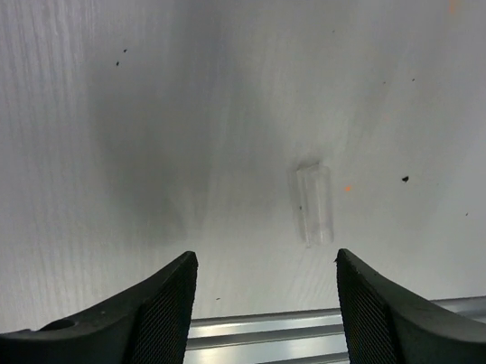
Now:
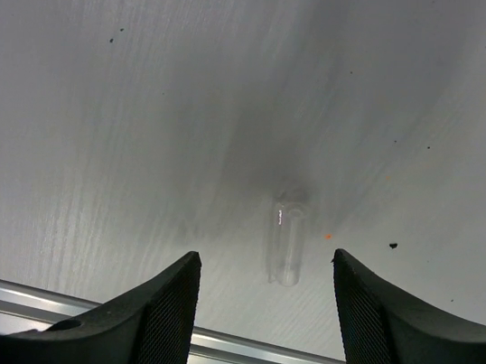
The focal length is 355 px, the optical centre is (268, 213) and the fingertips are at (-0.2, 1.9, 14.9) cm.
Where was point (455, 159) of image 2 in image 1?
[438, 83]
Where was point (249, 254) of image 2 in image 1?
[279, 226]
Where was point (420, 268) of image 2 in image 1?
[432, 193]
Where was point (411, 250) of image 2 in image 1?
[422, 179]
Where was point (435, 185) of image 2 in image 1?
[427, 113]
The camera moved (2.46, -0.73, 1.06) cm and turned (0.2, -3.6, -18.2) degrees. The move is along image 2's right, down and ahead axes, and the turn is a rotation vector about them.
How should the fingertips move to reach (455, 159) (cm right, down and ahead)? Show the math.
Same point in image 1: (438, 83)
Lens distortion: small
Corrected for the turn = (438, 83) rotated by (-0.2, 3.6, 18.2) degrees = (499, 145)
Parallax in x = 499 - 455 = 44 px
Pixels from centre = 499 - 268 = 231 px
Depth = (focal length * move right - pixels from centre * move ahead) / parallax = (355 * 2.46 - 231 * 1.06) / 44 = (873.3 - 244.86) / 44 = 628.44 / 44 = 14.3 cm
Right of the camera = (x - centre x) * depth / focal length = (455 - 268) * 14.3 / 355 = 7.5 cm
Down from the camera = (y - centre y) * depth / focal length = (159 - 213) * 14.3 / 355 = -2.2 cm
From the fingertips = (right, down, depth) - fingertips = (7.5, -2.2, 14.3) - (-0.2, 1.9, 14.9) = (7.7, -4.1, -0.6) cm
Between the fingers? no
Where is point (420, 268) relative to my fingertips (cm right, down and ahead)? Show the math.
Same point in image 1: (432, 193)
Lens distortion: small
Corrected for the turn = (432, 193) rotated by (-0.2, 3.6, 18.2) degrees = (457, 251)
Parallax in x = 457 - 420 = 37 px
Pixels from centre = 457 - 268 = 189 px
Depth = (focal length * move right - pixels from centre * move ahead) / parallax = (355 * 2.46 - 189 * 1.06) / 37 = (873.3 - 200.34) / 37 = 672.96 / 37 = 18.2 cm
Right of the camera = (x - centre x) * depth / focal length = (420 - 268) * 18.2 / 355 = 7.8 cm
Down from the camera = (y - centre y) * depth / focal length = (268 - 213) * 18.2 / 355 = 2.8 cm
From the fingertips = (right, down, depth) - fingertips = (7.8, 2.8, 18.2) - (-0.2, 1.9, 14.9) = (8.0, 0.9, 3.3) cm
Between the fingers? no
